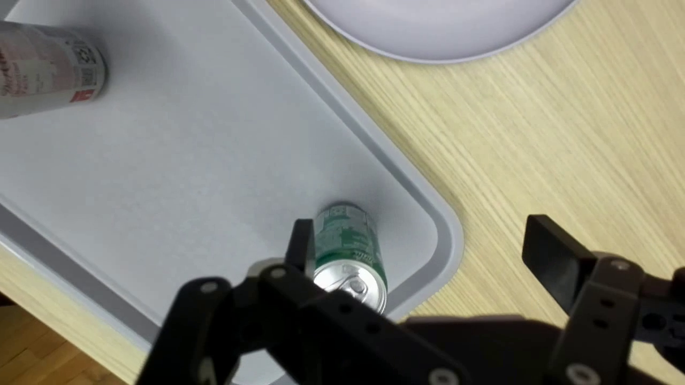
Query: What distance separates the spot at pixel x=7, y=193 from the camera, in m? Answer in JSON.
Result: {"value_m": 0.335}
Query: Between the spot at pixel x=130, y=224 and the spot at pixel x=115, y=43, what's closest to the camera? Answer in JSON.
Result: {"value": "spot at pixel x=115, y=43"}
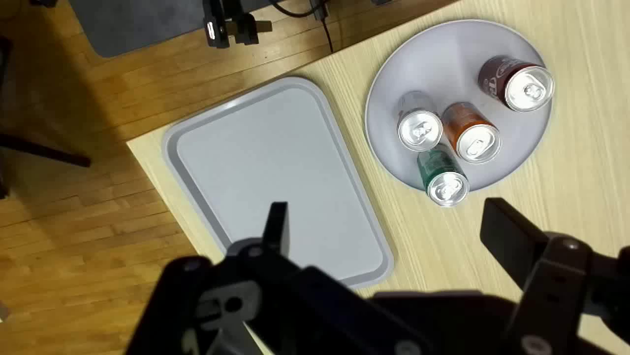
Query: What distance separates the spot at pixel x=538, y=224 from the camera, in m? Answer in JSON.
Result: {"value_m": 0.610}
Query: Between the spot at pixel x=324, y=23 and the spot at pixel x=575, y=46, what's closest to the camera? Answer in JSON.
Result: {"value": "spot at pixel x=575, y=46"}
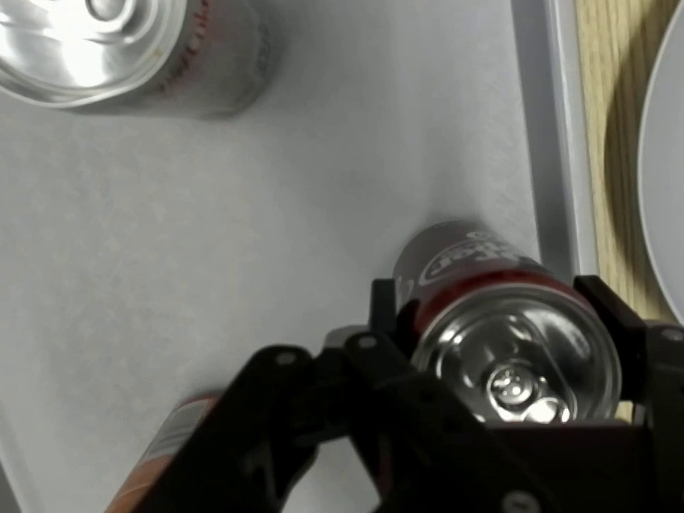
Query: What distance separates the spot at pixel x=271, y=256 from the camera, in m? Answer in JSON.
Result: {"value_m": 0.234}
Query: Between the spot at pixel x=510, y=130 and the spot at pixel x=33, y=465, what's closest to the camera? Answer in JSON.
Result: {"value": "spot at pixel x=510, y=130"}
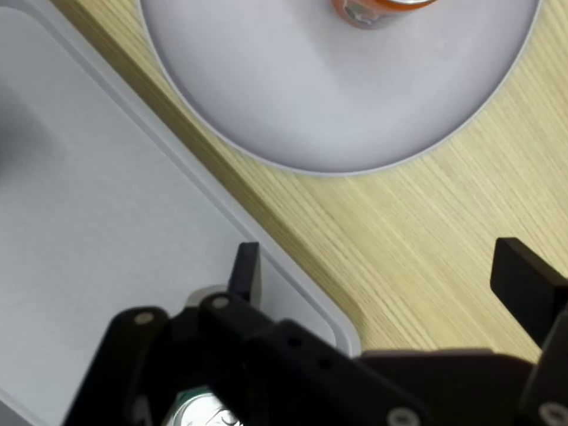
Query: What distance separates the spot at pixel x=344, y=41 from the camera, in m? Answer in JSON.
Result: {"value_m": 0.298}
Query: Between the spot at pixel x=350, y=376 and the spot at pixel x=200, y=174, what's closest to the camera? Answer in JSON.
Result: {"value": "spot at pixel x=350, y=376"}
